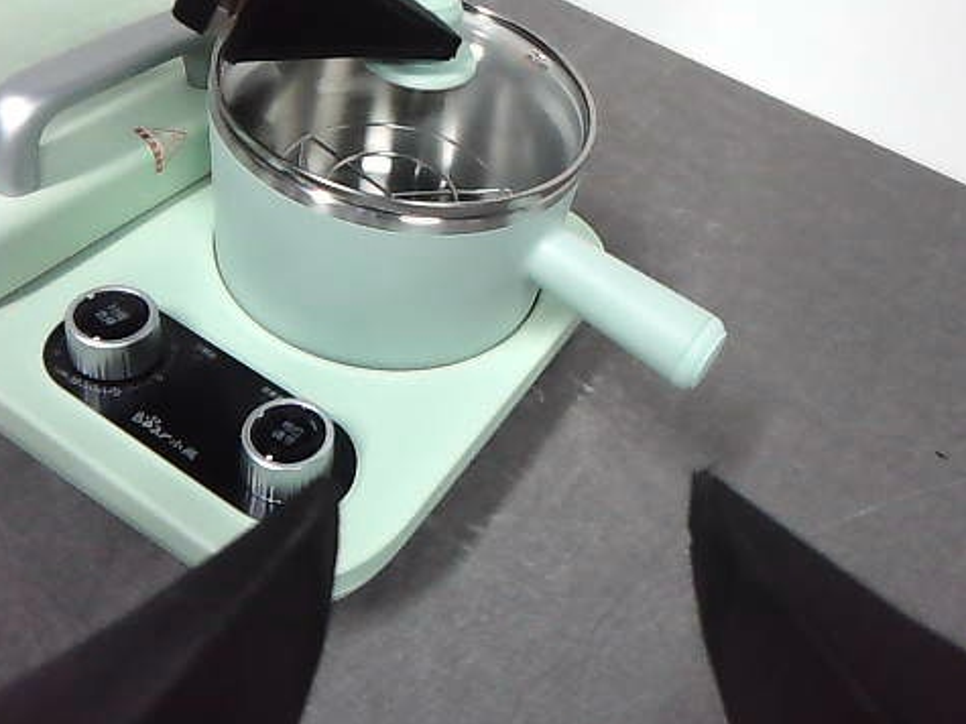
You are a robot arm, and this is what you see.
the lid at pixel column 462, row 141 sideways correction (cm; count right as positive) = -2.3
the lid at pixel column 462, row 141 forward separation from the fingertips along the gripper's axis (cm) = 31.3
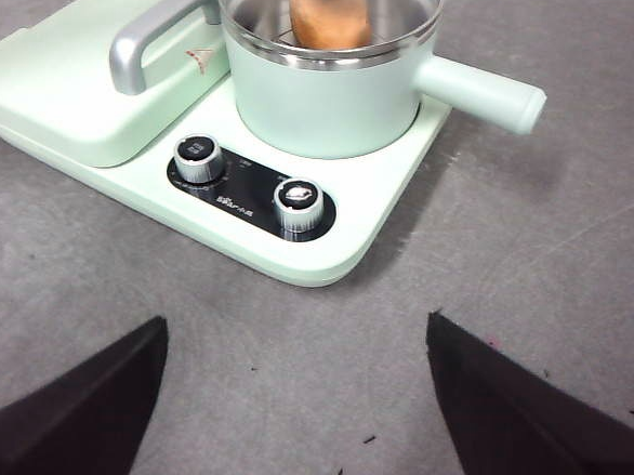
the lid at pixel column 41, row 84 sideways correction (cm; count right as positive) = -19.6
the lid at pixel column 41, row 84 forward separation from the fingertips along the gripper's axis (cm) = 28.3
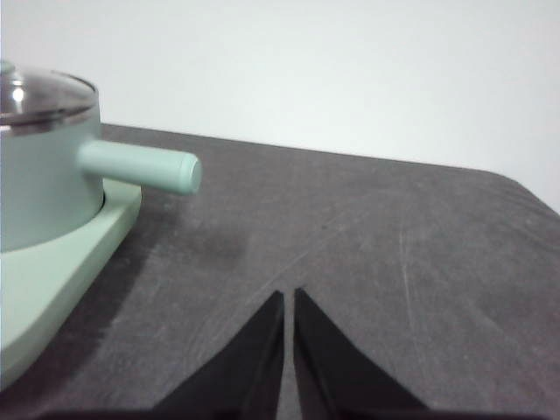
the lid sideways correction (cm; positive means right) = -15.7
the lid forward separation from the fingertips along the gripper's axis (cm) = 17.5
